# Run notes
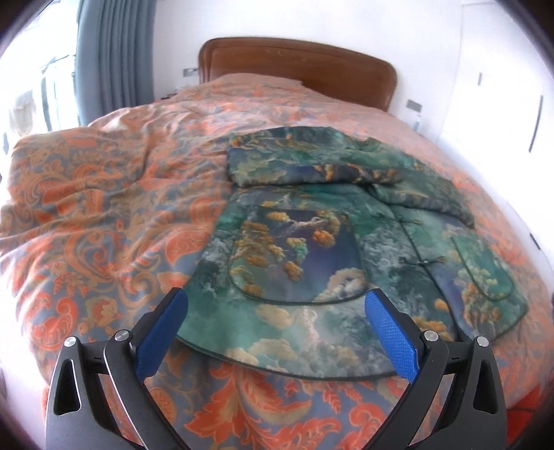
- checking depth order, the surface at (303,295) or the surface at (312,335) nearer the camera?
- the surface at (312,335)
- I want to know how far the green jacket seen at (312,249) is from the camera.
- 20.7 cm
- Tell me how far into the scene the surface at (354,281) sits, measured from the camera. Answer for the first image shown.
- 17.8 cm
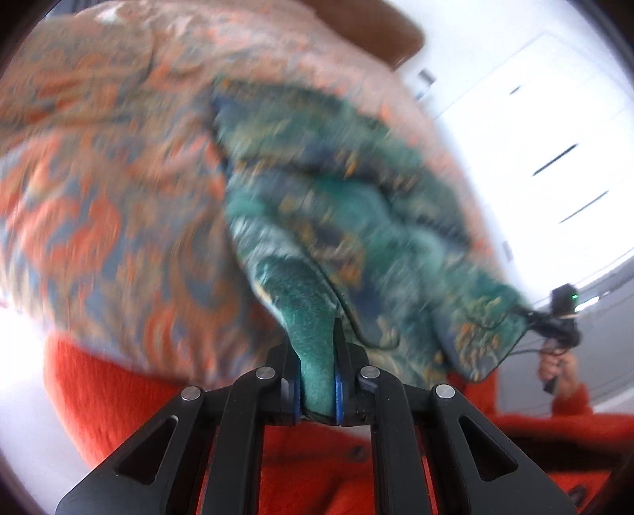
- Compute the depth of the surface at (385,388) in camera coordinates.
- 6.7 cm
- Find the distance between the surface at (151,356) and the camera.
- 12.9 cm
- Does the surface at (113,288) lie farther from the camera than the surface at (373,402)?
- yes
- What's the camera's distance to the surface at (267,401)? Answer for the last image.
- 6.7 cm
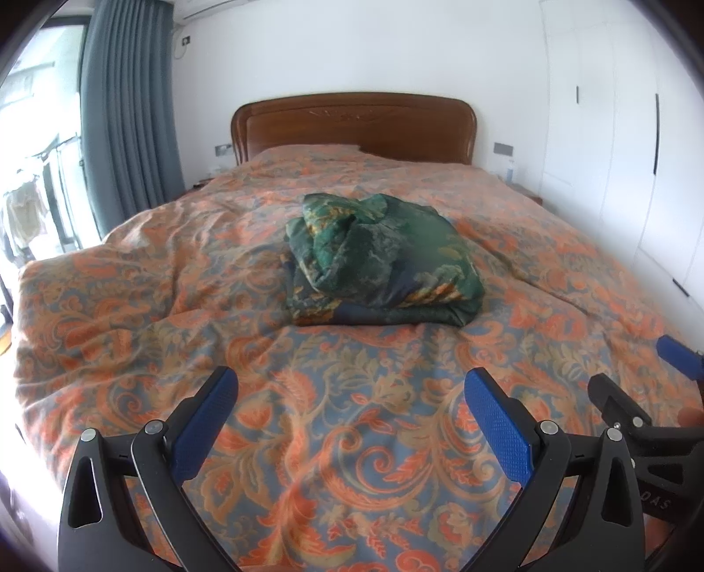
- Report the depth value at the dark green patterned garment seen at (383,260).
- 27.4 cm
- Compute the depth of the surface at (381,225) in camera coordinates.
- 29.1 cm
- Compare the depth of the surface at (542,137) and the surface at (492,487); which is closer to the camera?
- the surface at (492,487)
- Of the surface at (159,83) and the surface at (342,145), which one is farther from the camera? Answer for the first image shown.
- the surface at (159,83)
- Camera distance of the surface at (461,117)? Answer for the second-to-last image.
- 172.9 cm
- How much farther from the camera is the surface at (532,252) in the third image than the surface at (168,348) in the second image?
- 36.5 cm
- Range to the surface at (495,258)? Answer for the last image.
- 45.9 cm
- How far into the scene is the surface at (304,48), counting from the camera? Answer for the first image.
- 126.4 cm
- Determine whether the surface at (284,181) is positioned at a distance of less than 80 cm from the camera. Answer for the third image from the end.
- yes
